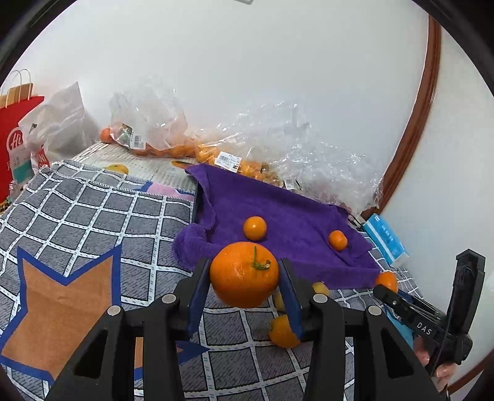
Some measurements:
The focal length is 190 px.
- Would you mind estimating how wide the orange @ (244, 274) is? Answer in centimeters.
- Approximately 4.1 cm.
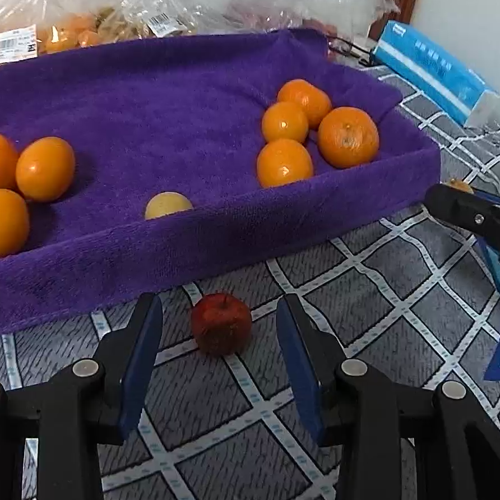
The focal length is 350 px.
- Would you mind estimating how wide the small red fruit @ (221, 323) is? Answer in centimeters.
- Approximately 2.3 cm.
